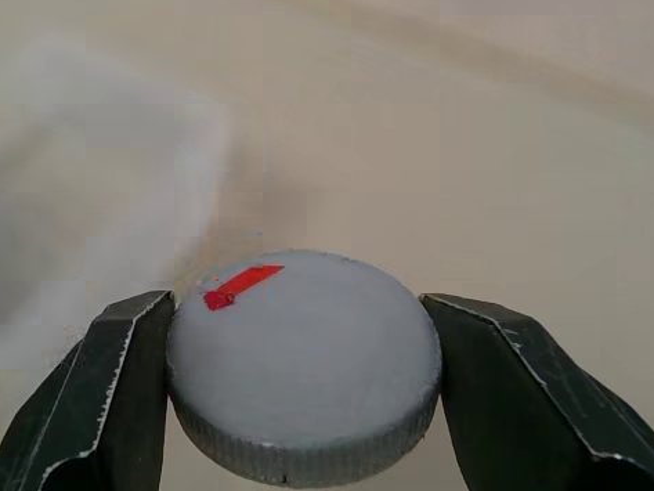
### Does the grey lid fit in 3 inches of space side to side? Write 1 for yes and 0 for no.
1

